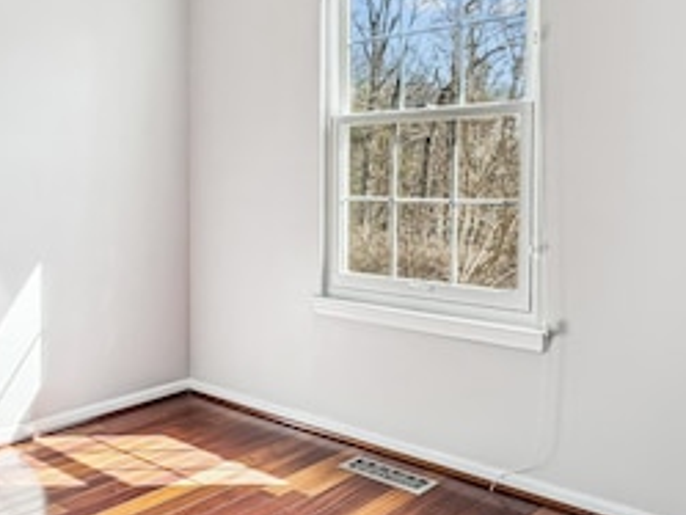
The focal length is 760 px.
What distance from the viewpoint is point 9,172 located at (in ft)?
9.38

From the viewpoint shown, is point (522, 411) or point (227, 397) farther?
point (227, 397)

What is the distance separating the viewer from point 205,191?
11.9 feet

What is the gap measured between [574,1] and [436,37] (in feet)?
1.75

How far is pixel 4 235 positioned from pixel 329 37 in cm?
157

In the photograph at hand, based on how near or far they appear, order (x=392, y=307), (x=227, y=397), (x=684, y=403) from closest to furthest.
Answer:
(x=684, y=403)
(x=392, y=307)
(x=227, y=397)

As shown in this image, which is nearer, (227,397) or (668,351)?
(668,351)

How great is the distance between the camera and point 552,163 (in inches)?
104

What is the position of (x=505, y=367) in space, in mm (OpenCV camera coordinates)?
(522, 356, 2794)

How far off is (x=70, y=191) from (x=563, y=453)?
2.10 metres

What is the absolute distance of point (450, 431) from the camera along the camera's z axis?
2.95 meters

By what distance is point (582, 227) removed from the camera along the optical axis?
261 cm

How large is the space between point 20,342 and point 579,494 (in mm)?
2091

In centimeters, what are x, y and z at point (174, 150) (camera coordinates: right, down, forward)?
(-83, -53, 360)

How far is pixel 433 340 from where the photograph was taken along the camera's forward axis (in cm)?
295

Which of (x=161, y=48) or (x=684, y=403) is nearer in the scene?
(x=684, y=403)

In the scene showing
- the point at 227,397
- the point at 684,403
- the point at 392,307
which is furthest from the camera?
the point at 227,397

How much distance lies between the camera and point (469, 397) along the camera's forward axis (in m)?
2.88

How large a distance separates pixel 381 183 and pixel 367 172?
0.08 metres

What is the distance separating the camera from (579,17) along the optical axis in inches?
99.9

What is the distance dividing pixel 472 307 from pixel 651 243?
639 mm

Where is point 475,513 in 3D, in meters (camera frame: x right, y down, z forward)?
(0.39, 0.80, 2.66)

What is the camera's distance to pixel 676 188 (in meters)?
2.45
